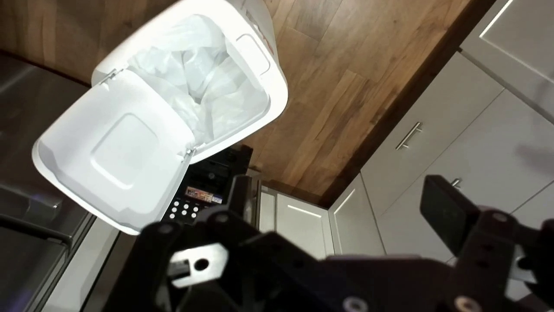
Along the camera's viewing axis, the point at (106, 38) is 118.4 centimeters out.
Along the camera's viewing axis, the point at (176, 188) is 73.7 centimeters out.
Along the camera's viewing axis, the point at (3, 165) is 89.8 centimeters out.
